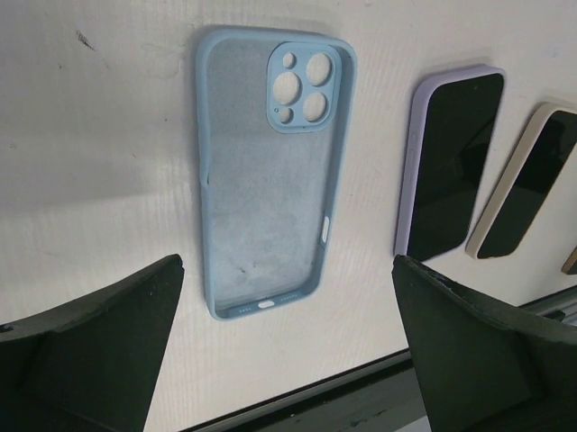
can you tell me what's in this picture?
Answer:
an empty light blue phone case lies on a pale, scuffed surface near two dark-screened phones in lilac and beige cases, with two black gripper fingers at the bottom.
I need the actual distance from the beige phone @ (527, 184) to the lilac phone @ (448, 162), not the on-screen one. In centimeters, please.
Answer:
Approx. 12.0cm
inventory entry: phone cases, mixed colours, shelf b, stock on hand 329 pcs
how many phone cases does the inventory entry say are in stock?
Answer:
329 pcs
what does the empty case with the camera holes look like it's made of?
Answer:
soft silicone or rubbery plastic
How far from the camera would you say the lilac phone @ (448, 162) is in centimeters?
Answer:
Approx. 24.9cm
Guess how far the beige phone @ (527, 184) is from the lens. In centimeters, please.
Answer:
Approx. 31.4cm
